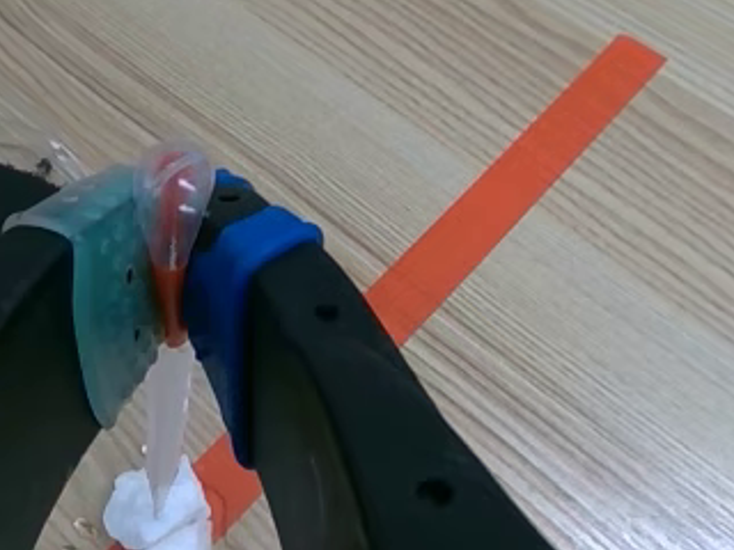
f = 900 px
The white mineral @ (159, 525) is how far from the camera (cm)? The depth is 24.3 cm.
The point at (53, 354) is how far from the camera (cm)? The depth is 9.5 cm.
The point at (214, 56) is how far from the camera (cm)? The depth is 33.1 cm.
